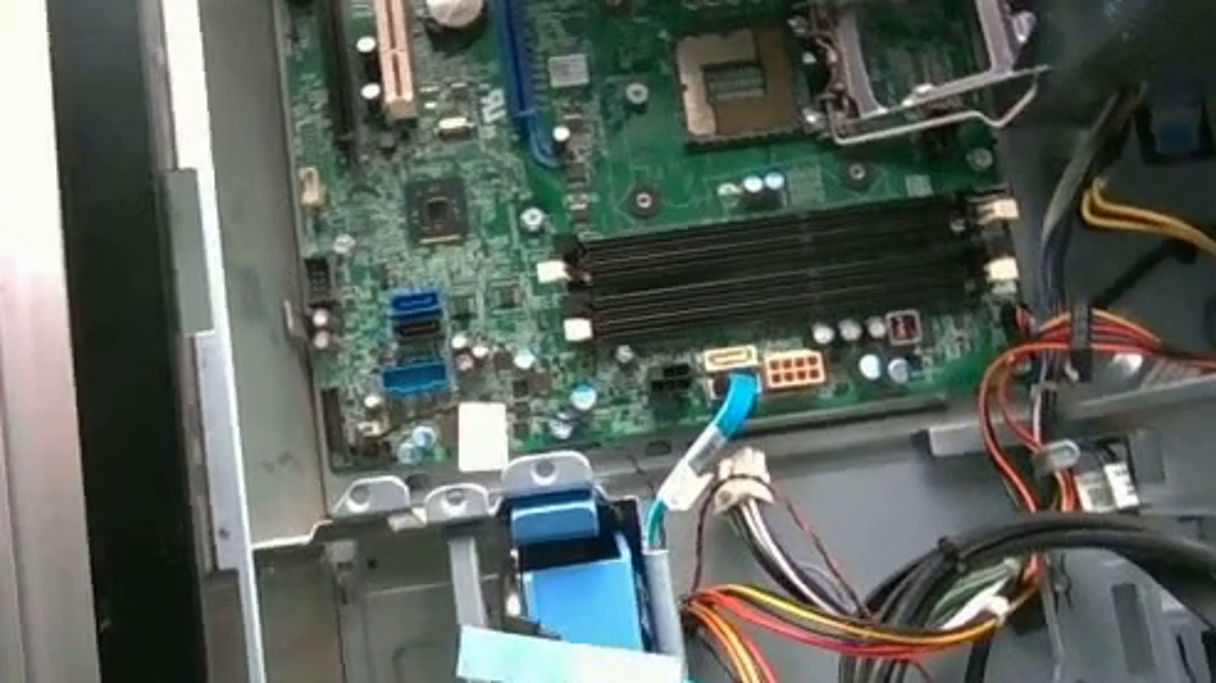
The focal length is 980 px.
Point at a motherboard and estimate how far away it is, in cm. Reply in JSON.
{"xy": [654, 80], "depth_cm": 34.4}
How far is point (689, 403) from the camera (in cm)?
33.1
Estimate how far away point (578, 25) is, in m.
0.347
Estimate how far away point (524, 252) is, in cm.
33.8
